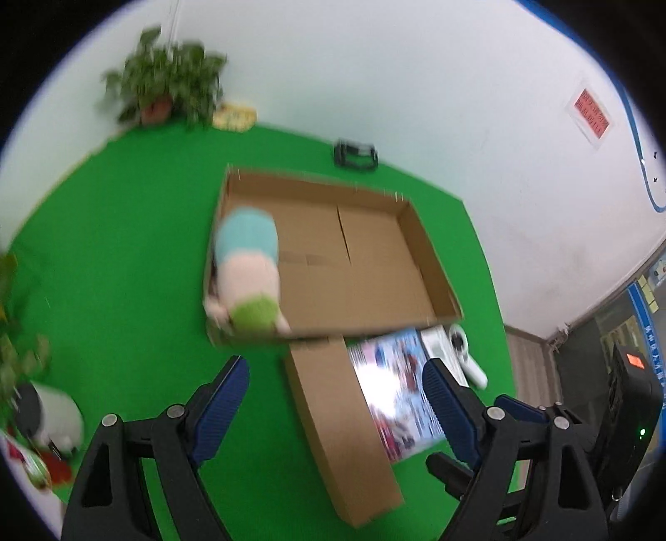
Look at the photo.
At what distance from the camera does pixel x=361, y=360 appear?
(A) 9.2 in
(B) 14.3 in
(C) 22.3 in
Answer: B
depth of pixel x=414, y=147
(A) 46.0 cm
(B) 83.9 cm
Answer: B
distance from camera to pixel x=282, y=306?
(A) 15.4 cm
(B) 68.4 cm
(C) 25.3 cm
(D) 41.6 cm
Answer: D
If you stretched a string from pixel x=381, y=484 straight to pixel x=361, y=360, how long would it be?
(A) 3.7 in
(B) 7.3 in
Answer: B
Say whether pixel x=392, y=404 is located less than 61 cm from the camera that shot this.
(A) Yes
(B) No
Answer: A
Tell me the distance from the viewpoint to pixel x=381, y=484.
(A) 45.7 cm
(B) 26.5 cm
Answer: B
